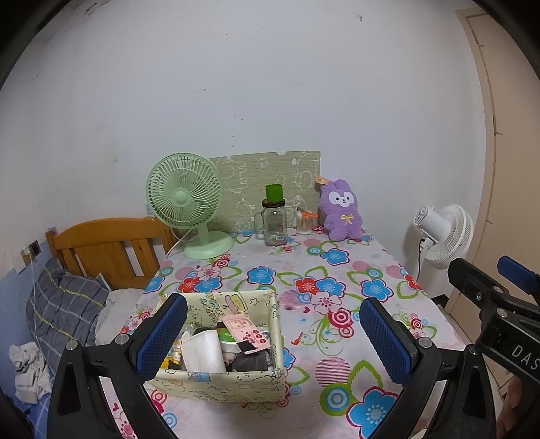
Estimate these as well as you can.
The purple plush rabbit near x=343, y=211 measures 14 centimetres across.
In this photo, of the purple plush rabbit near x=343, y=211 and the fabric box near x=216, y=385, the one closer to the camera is the fabric box.
